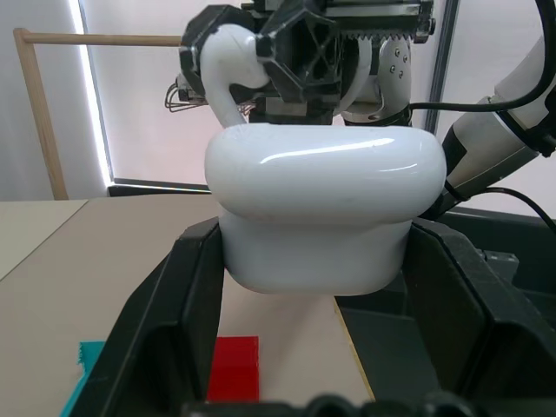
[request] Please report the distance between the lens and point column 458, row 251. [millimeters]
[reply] 75
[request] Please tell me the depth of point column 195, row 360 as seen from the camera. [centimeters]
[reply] 6.5
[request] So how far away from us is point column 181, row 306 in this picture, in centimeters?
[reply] 6.3
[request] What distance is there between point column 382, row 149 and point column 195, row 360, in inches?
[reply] 2.2
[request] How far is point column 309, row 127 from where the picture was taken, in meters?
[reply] 0.080
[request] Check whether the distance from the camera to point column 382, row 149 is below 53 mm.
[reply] no
